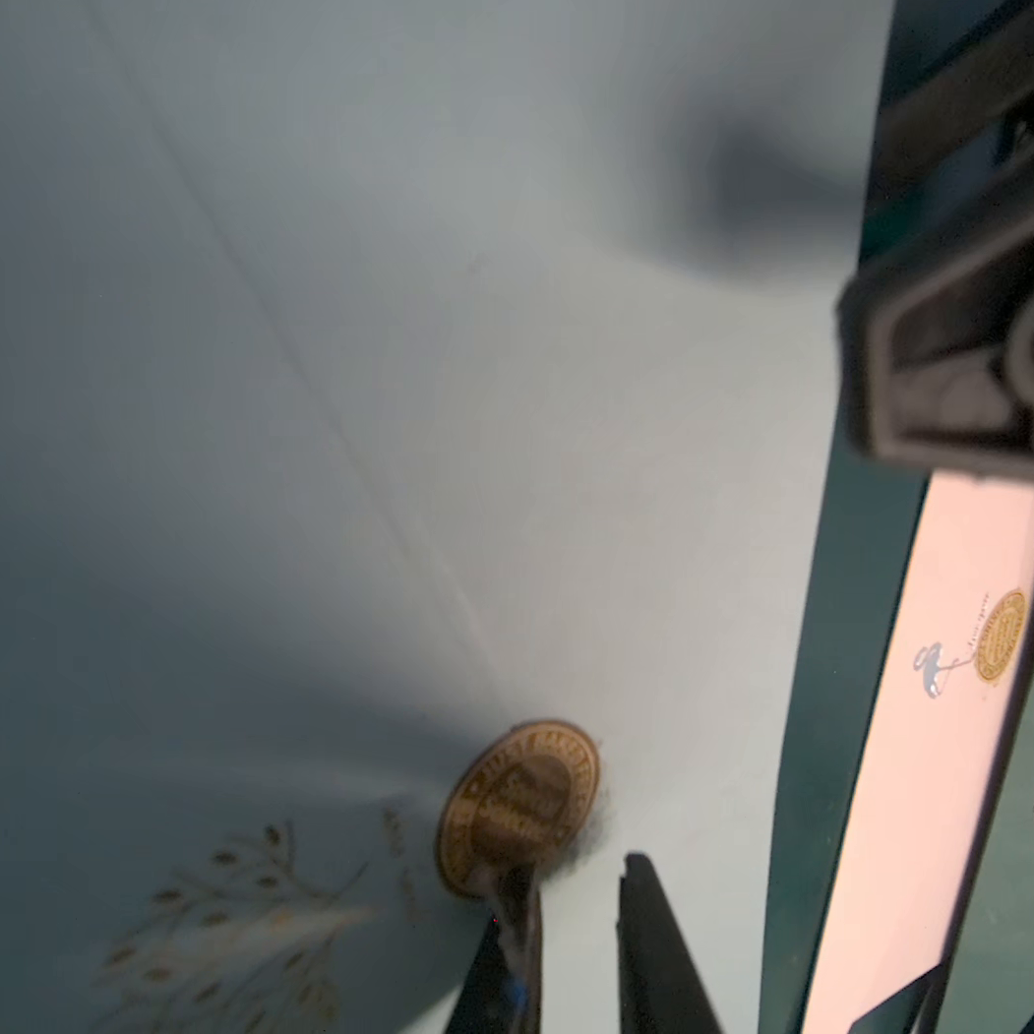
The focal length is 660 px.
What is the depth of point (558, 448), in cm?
7.2
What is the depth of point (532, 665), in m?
0.08
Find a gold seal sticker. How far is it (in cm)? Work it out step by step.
Pixel: (1002, 630)
Edges: (984, 680), (1016, 591)
Span in pixels = sqrt((1016 - 984)**2 + (680 - 591)**2) = 95 px
Physical span ~ 2.3 cm
Depth = focal length * physical span / span in pixels = 660 * 2.3 / 95 = 16.0 cm
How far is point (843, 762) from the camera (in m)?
0.14
